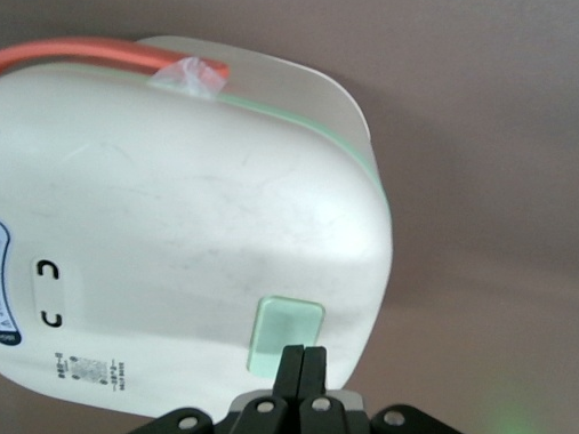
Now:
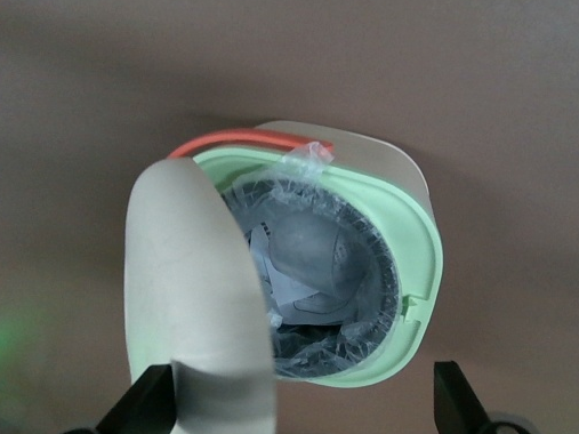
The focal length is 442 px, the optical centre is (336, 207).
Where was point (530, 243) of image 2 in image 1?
[488, 199]
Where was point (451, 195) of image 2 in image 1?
[397, 141]
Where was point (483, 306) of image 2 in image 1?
[431, 272]
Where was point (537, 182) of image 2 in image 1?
[501, 125]
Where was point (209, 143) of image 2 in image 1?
[25, 59]
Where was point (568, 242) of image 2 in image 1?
[530, 197]
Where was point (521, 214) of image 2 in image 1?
[479, 164]
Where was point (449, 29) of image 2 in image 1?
out of view
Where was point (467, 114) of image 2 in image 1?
[420, 35]
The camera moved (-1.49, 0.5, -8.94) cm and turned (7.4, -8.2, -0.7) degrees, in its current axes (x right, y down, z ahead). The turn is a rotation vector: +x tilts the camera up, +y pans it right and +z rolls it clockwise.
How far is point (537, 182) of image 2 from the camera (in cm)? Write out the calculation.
In image 1: (501, 125)
Lens distortion: small
Without the rotation = (501, 125) rotated by (-7.4, 8.2, 0.7) degrees = (575, 182)
Parallax in x = 575 − 537 = 38 px
Pixels from centre = 575 − 336 = 239 px
Depth = (focal length × move right − pixels from centre × move ahead) ÷ parallax = (442 × (-1.49) − 239 × (-8.94)) ÷ 38 = (-658.58 − (-2136.66)) ÷ 38 = 1478.08 ÷ 38 = 38.9 cm
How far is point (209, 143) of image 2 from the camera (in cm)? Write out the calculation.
In image 1: (25, 59)
Lens distortion: small
Without the rotation = (25, 59) rotated by (-7.4, 8.2, 0.7) degrees = (121, 126)
Parallax in x = 121 − 209 = -88 px
Pixels from centre = 121 − 336 = -215 px
Depth = (focal length × move right − pixels from centre × move ahead) ÷ parallax = (442 × (-1.49) − (-215) × (-8.94)) ÷ (-88) = (-658.58 − 1922.1) ÷ (-88) = -2580.68 ÷ (-88) = 29.3 cm
